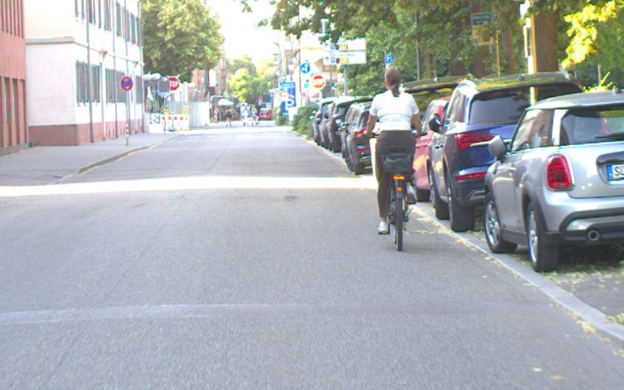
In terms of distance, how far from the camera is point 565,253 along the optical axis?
60.9 feet

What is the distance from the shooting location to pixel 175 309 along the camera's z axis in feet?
53.9

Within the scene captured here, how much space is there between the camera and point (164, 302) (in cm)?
1696

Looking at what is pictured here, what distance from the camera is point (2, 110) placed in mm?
67107

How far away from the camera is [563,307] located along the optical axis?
53.6ft

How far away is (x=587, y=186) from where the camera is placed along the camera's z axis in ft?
60.1

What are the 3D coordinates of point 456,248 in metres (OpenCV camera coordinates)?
(1.45, 0.54, 22.96)

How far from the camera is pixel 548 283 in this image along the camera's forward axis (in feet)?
60.0

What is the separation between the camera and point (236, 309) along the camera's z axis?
16.3m

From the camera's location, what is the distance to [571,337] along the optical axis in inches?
566
